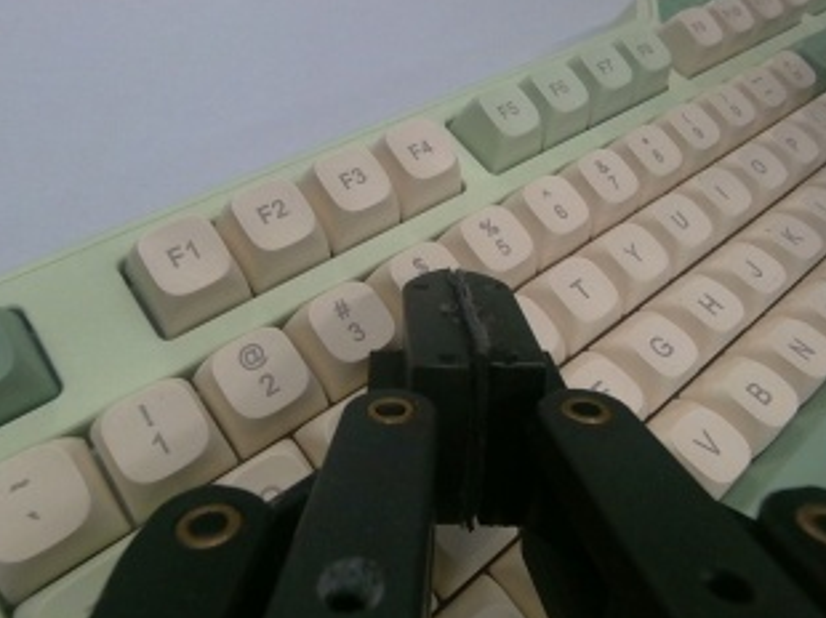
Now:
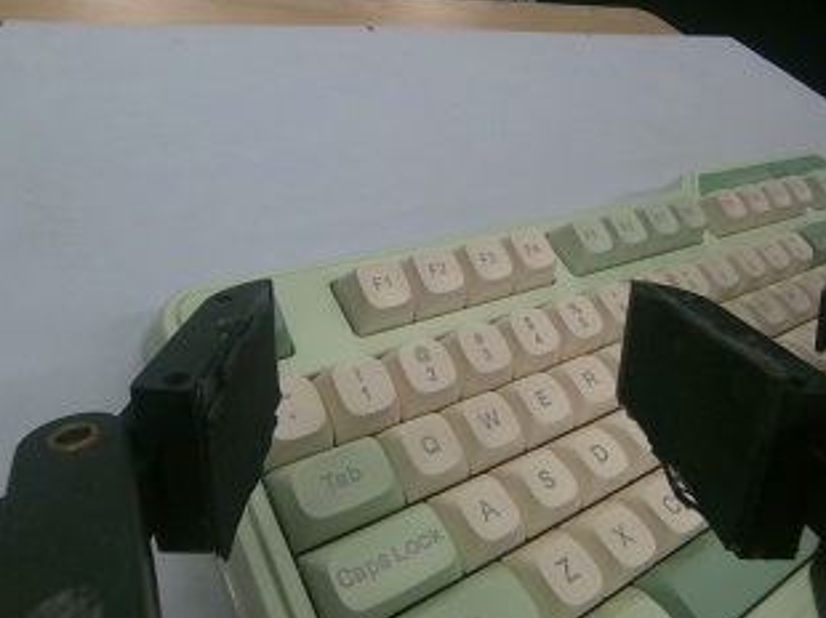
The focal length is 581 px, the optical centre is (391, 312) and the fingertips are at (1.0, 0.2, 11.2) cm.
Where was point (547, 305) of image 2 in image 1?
[448, 231]
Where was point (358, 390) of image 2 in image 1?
[146, 442]
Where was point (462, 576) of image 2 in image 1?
out of view
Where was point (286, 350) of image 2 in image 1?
[44, 390]
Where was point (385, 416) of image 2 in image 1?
[201, 468]
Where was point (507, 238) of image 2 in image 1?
[380, 142]
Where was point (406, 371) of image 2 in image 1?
[225, 390]
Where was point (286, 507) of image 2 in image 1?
out of view
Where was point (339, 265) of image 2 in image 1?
[126, 234]
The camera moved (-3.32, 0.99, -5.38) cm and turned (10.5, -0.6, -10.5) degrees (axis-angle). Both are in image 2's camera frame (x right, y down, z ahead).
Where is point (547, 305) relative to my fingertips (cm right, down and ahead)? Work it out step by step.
Match in image 1: (448, 231)
Lens distortion: small
Corrected for the turn = (448, 231) rotated by (-10.5, 0.6, 10.5) degrees = (458, 350)
Shift in x = 458 - 547 = -89 px
Pixels from centre = 458 - 391 = 67 px
Depth = (focal length · move right - pixels from centre · move ahead) / shift = (581 · (-3.32) - 67 · (-5.38)) / (-89) = (-1928.92 - (-360.46)) / (-89) = -1568.46 / (-89) = 17.6 cm
Right of the camera = (x - centre x) · depth / focal length = (547 - 391) · 17.6 / 581 = 4.7 cm
Down from the camera = (y - centre y) · depth / focal length = (305 - 312) · 17.6 / 581 = -0.2 cm
From the fingertips = (right, down, depth) - fingertips = (4.7, -0.2, 17.6) - (1.0, 0.2, 11.2) = (3.7, -0.4, 6.4) cm
Would the fingertips close on that exact spot? no
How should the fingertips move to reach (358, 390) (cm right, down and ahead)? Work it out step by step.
Match in image 1: (146, 442)
Lens distortion: small
Corrected for the turn = (146, 442) rotated by (-10.5, 0.6, 10.5) degrees = (110, 508)
Shift in x = 110 - 358 = -248 px
Pixels from centre = 110 - 391 = -281 px
Depth = (focal length · move right - pixels from centre · move ahead) / shift = (581 · (-3.32) - (-281) · (-5.38)) / (-248) = (-1928.92 - 1511.78) / (-248) = -3440.7 / (-248) = 13.9 cm
Right of the camera = (x - centre x) · depth / focal length = (358 - 391) · 13.9 / 581 = -0.8 cm
Down from the camera = (y - centre y) · depth / focal length = (390 - 312) · 13.9 / 581 = 1.9 cm
From the fingertips = (right, down, depth) - fingertips = (-0.8, 1.9, 13.9) - (1.0, 0.2, 11.2) = (-1.8, 1.7, 2.7) cm
Would the fingertips close on that exact spot? no
